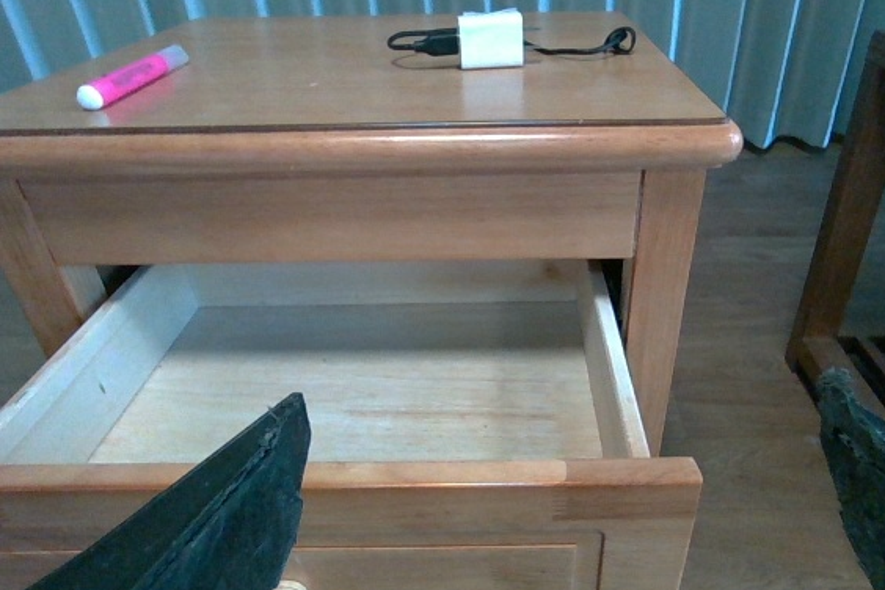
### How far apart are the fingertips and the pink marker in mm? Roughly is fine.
413 mm

